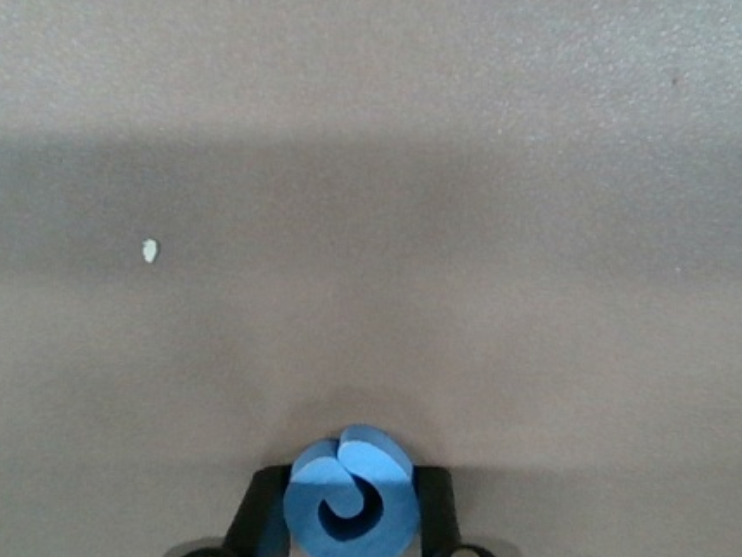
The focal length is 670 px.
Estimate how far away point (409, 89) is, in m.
0.140
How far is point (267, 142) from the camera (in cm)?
14.3
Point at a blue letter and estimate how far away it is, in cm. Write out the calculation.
Pixel: (351, 499)
Endpoints: (291, 532), (414, 473)
Size in pixels = √((414 − 291)² + (532 − 473)²) = 136 px
Real size ≈ 3.1 cm
Distance from the camera = focal length × real size ÷ size in pixels = 670 × 3.1 ÷ 136 = 15.3 cm
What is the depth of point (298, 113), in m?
0.142
